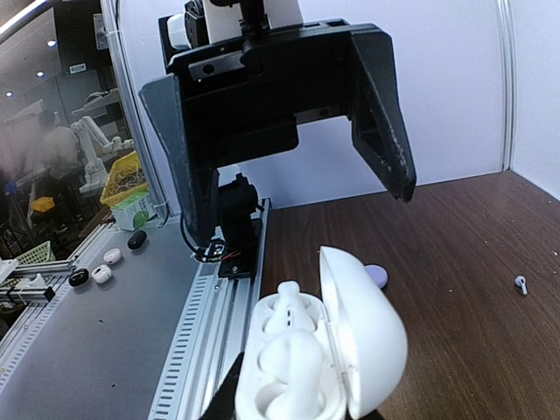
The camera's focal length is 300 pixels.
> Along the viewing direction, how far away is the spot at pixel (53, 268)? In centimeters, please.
60.3 cm
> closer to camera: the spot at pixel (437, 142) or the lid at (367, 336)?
The lid at (367, 336)
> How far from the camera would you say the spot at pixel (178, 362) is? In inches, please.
13.9 in
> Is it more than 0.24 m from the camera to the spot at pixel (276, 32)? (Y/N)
N
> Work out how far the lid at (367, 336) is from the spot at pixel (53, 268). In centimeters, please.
83.4 cm
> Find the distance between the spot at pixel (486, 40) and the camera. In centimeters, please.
57.7 cm
